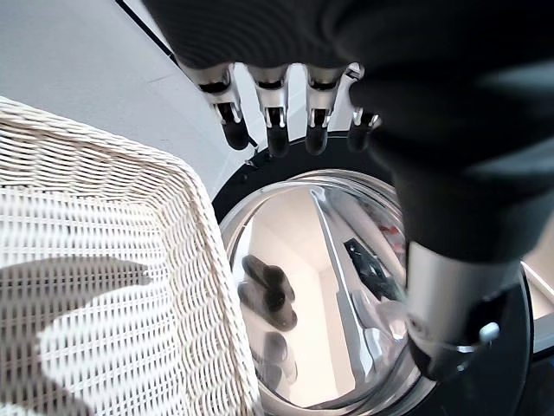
**Question:** Is the surface at column 81, row 362 nearer than 600 mm to the camera or not?
**Answer:** yep

**Question:** What's the distance to the surface at column 484, row 368 from the camera position? Reply in plain English.
**Answer:** The camera is separated from the surface at column 484, row 368 by 253 mm.

**Question:** Find the distance between the surface at column 81, row 362 and the surface at column 35, row 158. Reply in plain English.
**Answer:** The distance of the surface at column 81, row 362 from the surface at column 35, row 158 is about 172 mm.

**Question:** Can you tell me which is farther away, the surface at column 35, row 158 or the surface at column 177, row 225? Reply in plain English.
**Answer:** Between the surface at column 35, row 158 and the surface at column 177, row 225, the greater distance from the camera belongs to the surface at column 177, row 225.

